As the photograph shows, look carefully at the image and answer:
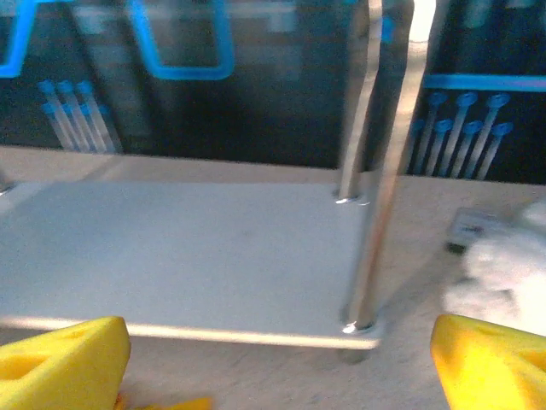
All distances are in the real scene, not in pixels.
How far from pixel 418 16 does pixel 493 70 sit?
0.353 m

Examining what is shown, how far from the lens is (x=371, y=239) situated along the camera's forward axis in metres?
0.206

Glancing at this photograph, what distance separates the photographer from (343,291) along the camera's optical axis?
0.983 feet

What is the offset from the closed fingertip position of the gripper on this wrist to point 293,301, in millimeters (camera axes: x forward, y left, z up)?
(203, -16, -48)

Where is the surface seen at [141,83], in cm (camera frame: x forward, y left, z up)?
(51.6, 20.7, 19.5)

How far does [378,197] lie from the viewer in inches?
7.24

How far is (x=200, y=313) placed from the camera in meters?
0.293

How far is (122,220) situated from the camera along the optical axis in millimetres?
385

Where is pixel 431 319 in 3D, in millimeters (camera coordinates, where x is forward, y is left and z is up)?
(342, -162, -114)

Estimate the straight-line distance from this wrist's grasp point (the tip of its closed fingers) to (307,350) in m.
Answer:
0.258

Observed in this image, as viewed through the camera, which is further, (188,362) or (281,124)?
(281,124)

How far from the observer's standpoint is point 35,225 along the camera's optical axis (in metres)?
0.390

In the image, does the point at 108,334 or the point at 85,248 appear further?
the point at 85,248

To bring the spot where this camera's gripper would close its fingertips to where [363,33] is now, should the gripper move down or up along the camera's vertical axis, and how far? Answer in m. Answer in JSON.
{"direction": "up", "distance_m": 0.179}

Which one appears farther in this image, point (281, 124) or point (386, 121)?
point (281, 124)

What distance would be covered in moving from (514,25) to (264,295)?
0.400 metres

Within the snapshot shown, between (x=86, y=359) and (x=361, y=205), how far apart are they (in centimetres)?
34.0

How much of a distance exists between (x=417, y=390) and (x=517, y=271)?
134 mm

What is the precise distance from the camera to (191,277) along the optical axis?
0.322 meters

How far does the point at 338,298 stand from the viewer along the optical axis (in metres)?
0.295

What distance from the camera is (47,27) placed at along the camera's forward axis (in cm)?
48.7

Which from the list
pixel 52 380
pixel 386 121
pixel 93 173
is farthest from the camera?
pixel 93 173

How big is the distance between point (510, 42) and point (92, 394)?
0.492 m

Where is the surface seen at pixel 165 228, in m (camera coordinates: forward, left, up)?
(0.371, 0.121, -0.022)

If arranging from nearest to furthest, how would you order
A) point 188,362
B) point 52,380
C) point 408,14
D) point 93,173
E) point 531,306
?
point 52,380 < point 408,14 < point 531,306 < point 188,362 < point 93,173

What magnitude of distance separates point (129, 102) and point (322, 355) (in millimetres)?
479

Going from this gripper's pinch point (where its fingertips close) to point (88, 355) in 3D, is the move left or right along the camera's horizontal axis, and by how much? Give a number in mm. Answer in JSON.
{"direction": "left", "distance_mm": 43}
